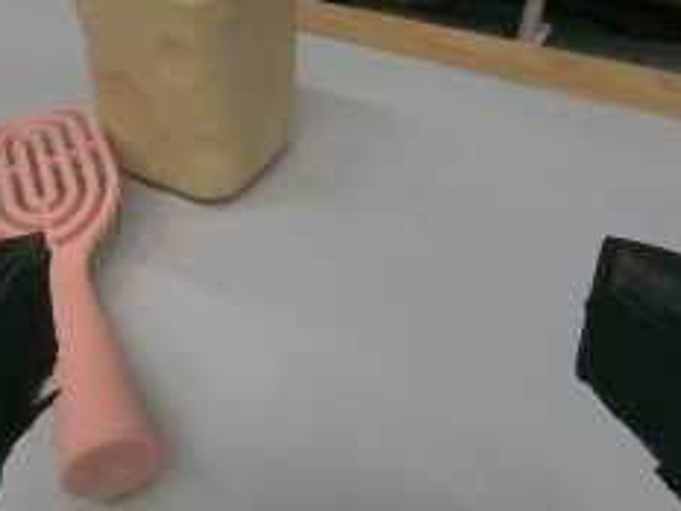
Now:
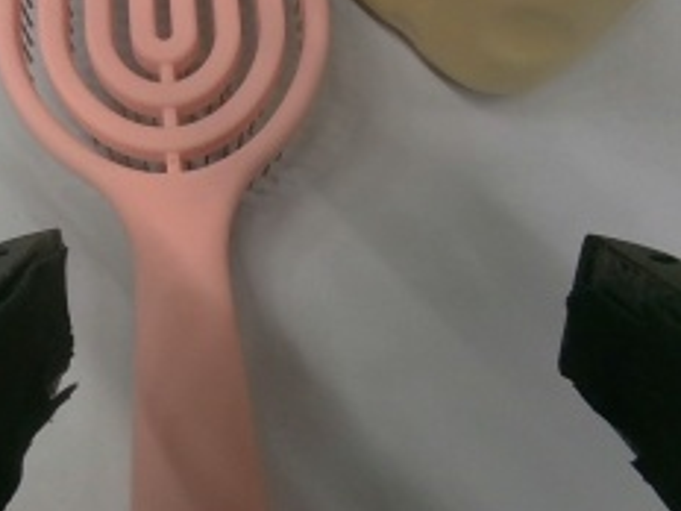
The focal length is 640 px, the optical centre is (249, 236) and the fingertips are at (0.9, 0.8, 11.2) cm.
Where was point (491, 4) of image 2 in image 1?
[187, 145]
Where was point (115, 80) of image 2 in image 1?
[19, 216]
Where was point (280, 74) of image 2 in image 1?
[99, 198]
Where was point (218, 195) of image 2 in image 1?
[77, 251]
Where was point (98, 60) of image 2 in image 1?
[10, 210]
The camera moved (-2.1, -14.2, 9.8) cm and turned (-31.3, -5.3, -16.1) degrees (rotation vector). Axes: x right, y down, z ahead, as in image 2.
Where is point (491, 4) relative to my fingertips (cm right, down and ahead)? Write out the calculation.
In image 1: (187, 145)
Lens distortion: small
With the camera's turn undone = (187, 145) rotated by (31.3, 5.3, 16.1) degrees = (333, -293)
Disparity in y = -293 − 4 = -297 px
Pixels from centre = -293 − 236 = -529 px
Depth = (focal length × move down − pixels from centre × move ahead) ÷ disparity = (640 × (-14.2) − (-529) × 9.8) ÷ (-297) = (-9088 − (-5184.2)) ÷ (-297) = -3903.8 ÷ (-297) = 13.1 cm
Right of the camera = (x − centre x) × depth ÷ focal length = (491 − 249) × 13.1 ÷ 640 = 5.0 cm
Down from the camera = (y − centre y) × depth ÷ focal length = (4 − 236) × 13.1 ÷ 640 = -4.7 cm
Offset = (right, down, depth) − fingertips = (5.0, -4.7, 13.1) − (0.9, 0.8, 11.2) = (4.1, -5.5, 1.9) cm
Is that point where the fingertips would close? no
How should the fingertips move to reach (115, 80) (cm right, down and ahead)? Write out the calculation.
In image 1: (19, 216)
Lens distortion: small
With the camera's turn undone = (19, 216) rotated by (31.3, 5.3, 16.1) degrees = (115, -243)
Disparity in y = -243 − 80 = -323 px
Pixels from centre = -243 − 236 = -479 px
Depth = (focal length × move down − pixels from centre × move ahead) ÷ disparity = (640 × (-14.2) − (-479) × 9.8) ÷ (-323) = (-9088 − (-4694.2)) ÷ (-323) = -4393.8 ÷ (-323) = 13.6 cm
Right of the camera = (x − centre x) × depth ÷ focal length = (115 − 249) × 13.6 ÷ 640 = -2.8 cm
Down from the camera = (y − centre y) × depth ÷ focal length = (80 − 236) × 13.6 ÷ 640 = -3.3 cm
Offset = (right, down, depth) − fingertips = (-2.8, -3.3, 13.6) − (0.9, 0.8, 11.2) = (-3.7, -4.1, 2.4) cm
Is that point where the fingertips would close? no
